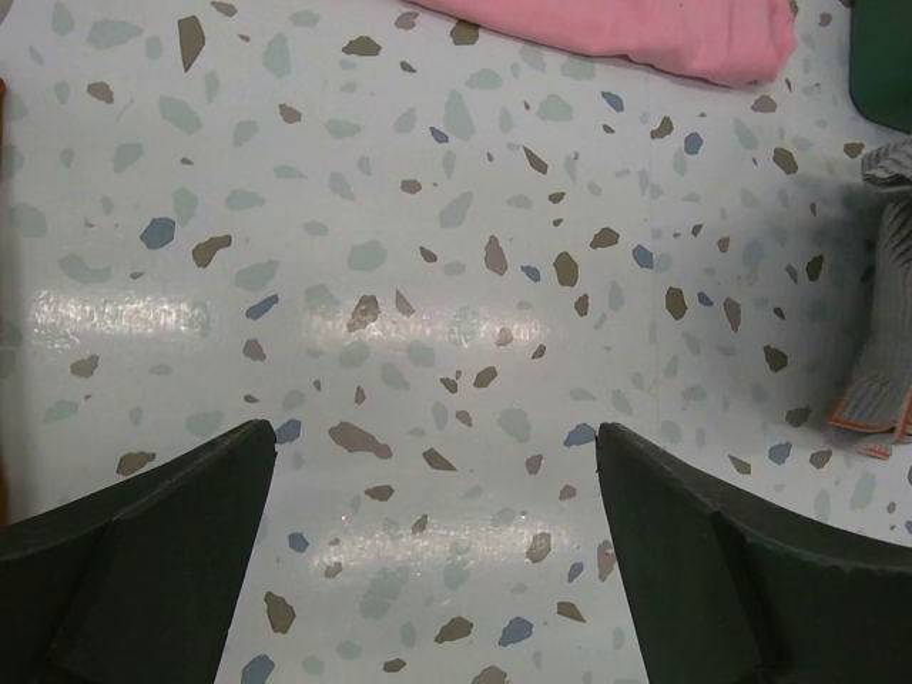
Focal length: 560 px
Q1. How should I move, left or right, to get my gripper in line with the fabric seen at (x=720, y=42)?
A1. Pretty sure it's right.

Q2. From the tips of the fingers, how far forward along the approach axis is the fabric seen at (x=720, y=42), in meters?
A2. 0.264 m or so.

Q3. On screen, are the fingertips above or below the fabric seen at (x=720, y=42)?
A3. In the 2D image, the fingertips are below the fabric seen at (x=720, y=42).

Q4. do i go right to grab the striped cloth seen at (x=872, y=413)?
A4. Yes

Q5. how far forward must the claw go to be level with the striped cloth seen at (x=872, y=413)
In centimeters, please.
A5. 10.3 cm forward.

